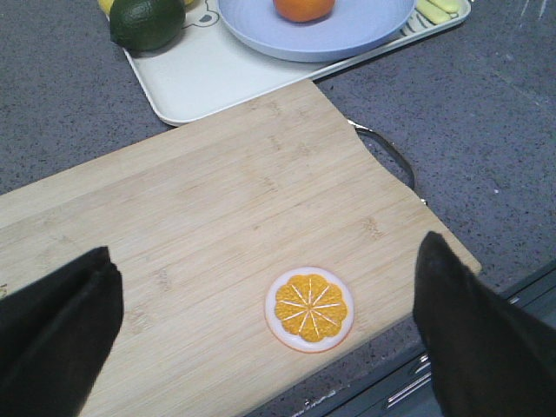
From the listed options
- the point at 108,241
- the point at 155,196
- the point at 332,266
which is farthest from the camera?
the point at 155,196

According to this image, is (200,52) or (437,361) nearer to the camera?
(437,361)

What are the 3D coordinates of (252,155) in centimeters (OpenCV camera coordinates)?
(-2.3, -2.9, 36.5)

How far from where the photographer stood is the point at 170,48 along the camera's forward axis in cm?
48.6

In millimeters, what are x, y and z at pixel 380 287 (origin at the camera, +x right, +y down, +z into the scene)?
(69, 67, 289)

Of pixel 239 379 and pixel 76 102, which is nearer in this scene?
pixel 239 379

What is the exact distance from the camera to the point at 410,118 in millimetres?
404

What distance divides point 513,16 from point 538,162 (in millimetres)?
222

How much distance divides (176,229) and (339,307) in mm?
134

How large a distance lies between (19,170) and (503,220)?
0.414 metres

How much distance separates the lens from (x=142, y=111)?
428mm

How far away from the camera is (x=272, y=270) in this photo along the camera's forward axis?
0.985 feet

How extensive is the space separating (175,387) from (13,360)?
0.697 feet

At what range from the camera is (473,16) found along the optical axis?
49.8cm

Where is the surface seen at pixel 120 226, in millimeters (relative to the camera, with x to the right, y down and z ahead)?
(-121, 28, 328)

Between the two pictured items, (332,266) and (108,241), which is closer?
(332,266)

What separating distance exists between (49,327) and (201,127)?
0.323m

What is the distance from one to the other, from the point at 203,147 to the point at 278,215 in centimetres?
9.9

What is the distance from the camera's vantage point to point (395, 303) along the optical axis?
0.925 ft

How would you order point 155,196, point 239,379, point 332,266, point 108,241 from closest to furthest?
point 239,379 < point 332,266 < point 108,241 < point 155,196

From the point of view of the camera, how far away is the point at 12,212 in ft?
1.115

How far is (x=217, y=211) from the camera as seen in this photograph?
1.091ft

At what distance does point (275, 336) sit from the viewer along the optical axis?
0.890 ft
